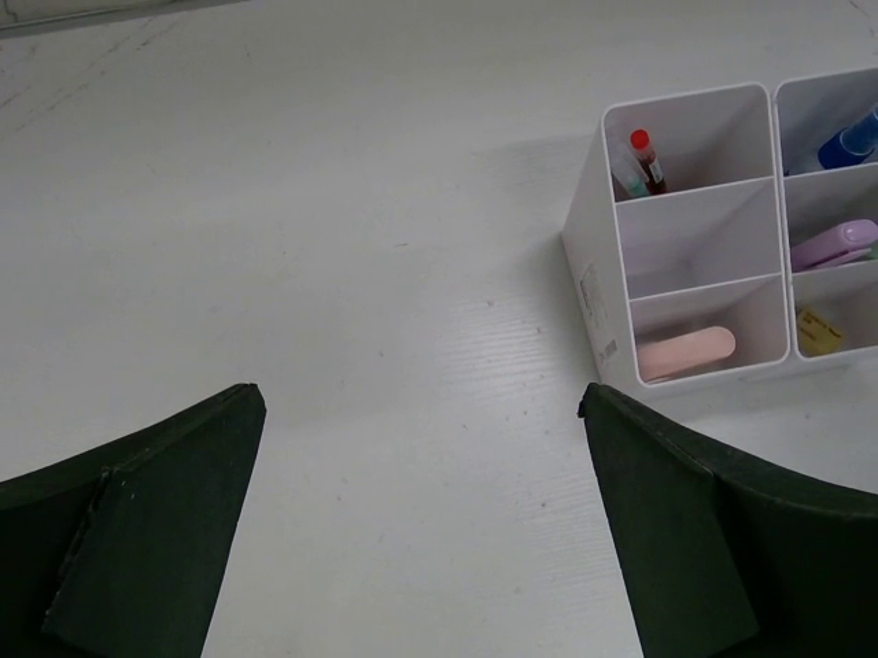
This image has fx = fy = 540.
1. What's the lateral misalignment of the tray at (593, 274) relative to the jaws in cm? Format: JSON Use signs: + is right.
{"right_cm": 10.4}
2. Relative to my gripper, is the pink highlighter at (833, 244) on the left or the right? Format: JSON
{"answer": "right"}
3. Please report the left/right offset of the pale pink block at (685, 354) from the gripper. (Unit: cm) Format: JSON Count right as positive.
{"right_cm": 16.2}
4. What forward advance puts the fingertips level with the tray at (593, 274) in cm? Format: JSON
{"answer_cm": 17.0}
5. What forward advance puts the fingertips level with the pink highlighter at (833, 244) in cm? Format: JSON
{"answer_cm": 13.7}
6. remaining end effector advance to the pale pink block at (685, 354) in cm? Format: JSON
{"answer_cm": 12.6}
